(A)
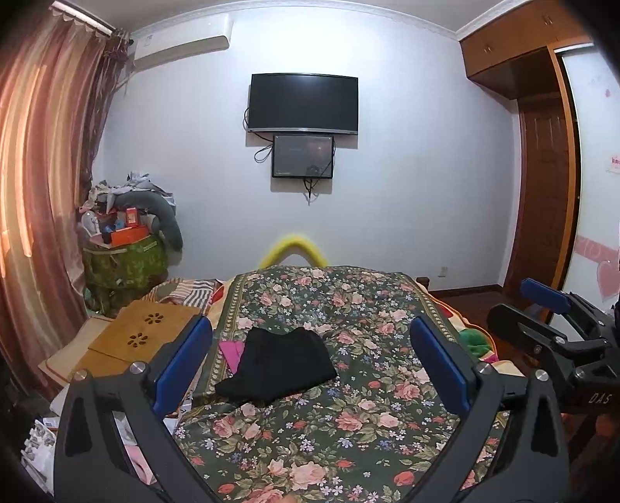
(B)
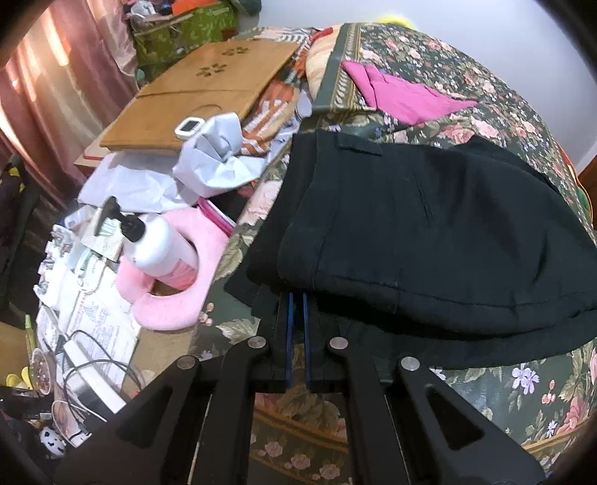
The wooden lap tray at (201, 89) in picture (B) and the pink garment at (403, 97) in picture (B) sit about 15.8 inches from each other.
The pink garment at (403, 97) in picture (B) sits 13.3 inches from the camera.
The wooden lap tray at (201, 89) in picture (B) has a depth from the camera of 14.5 inches.
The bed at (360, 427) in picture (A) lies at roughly 12.7 inches from the camera.
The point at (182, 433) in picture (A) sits 12.3 inches from the camera.
